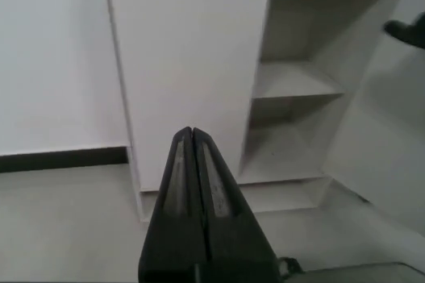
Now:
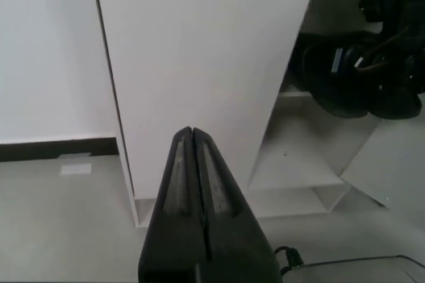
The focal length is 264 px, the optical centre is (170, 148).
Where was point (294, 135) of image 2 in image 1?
[280, 137]
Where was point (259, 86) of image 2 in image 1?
[239, 85]
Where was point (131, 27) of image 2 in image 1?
[133, 37]
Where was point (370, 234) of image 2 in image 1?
[356, 225]
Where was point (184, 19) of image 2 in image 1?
[174, 31]
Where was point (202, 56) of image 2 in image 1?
[190, 60]
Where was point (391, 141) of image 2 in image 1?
[359, 133]
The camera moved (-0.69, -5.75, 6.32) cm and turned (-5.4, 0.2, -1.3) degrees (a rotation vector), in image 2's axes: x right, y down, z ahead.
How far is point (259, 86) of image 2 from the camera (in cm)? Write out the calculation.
Match in image 1: (239, 85)
Lens distortion: small
With the camera's turn undone = (239, 85) rotated by (5.4, -0.2, 1.3) degrees = (242, 60)
Parallax in y = 60 − 86 = -26 px
Pixels from centre = 60 − 148 = -88 px
Depth = (focal length × move down − pixels from centre × move ahead) / parallax = (264 × (-5.75) − (-88) × 6.32) / (-26) = (-1518 − (-556.16)) / (-26) = -961.84 / (-26) = 37.0 cm
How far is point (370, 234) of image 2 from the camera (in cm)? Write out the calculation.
Match in image 1: (356, 225)
Lens distortion: small
With the camera's turn undone = (356, 225) rotated by (5.4, -0.2, 1.3) degrees = (349, 203)
Parallax in y = 203 − 234 = -31 px
Pixels from centre = 203 − 148 = 55 px
Depth = (focal length × move down − pixels from centre × move ahead) / parallax = (264 × (-5.75) − 55 × 6.32) / (-31) = (-1518 − 347.6) / (-31) = -1865.6 / (-31) = 60.2 cm
